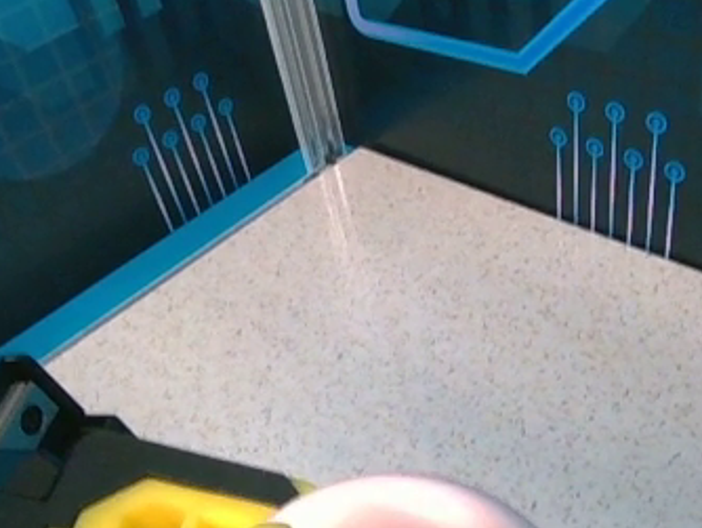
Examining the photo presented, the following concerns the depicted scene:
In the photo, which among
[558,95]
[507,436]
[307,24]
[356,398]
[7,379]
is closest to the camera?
[7,379]

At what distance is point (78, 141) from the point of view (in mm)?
784

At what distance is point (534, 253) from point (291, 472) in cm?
30.1

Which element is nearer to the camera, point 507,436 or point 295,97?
point 507,436

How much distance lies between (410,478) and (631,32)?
586mm

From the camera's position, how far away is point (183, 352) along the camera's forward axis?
2.388 feet

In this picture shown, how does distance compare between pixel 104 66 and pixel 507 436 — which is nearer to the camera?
pixel 507 436

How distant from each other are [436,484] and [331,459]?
0.513 meters

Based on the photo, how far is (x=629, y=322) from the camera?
0.655 metres

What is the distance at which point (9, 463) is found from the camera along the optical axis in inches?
5.49

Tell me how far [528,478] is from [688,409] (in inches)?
5.03

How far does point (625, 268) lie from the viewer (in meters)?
0.707

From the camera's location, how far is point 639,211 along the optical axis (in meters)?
0.704

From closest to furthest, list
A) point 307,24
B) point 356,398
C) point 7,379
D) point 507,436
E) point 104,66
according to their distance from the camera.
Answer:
point 7,379, point 507,436, point 356,398, point 104,66, point 307,24

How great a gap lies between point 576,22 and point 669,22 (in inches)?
3.12

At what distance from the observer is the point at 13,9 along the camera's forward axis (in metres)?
0.701

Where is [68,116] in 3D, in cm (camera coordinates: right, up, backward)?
(-26.3, 13.7, -76.8)

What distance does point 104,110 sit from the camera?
792 mm

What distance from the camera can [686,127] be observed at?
0.628 meters

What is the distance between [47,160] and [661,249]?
0.560 meters

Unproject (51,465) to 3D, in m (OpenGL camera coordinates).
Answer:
(-0.050, -0.033, -0.135)

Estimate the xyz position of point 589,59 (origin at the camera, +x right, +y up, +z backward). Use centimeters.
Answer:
(19.2, 16.3, -66.1)

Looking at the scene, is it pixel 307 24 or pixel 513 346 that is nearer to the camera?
pixel 513 346
